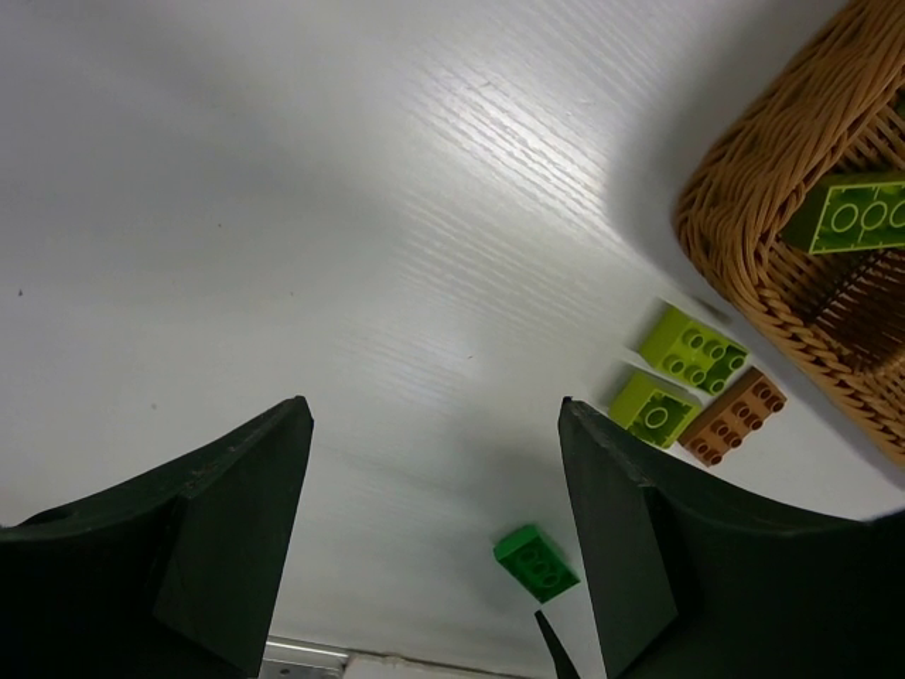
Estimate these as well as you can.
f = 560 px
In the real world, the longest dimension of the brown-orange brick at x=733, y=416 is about 6.2 cm.
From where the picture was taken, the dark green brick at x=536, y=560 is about 34.7 cm away.
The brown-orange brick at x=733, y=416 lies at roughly 32.9 cm from the camera.
